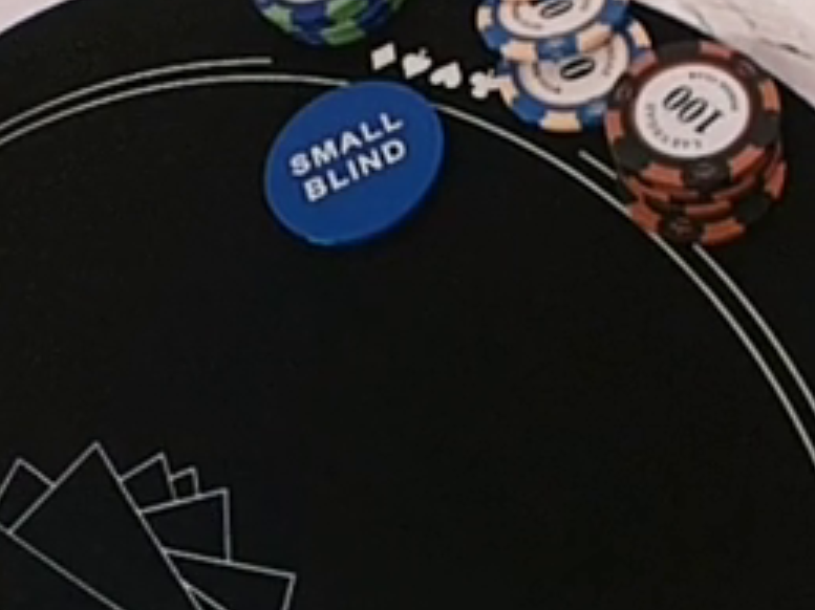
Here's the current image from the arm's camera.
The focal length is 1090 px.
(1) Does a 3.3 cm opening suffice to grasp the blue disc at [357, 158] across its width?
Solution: no
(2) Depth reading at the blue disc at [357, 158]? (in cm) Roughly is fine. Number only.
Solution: 27
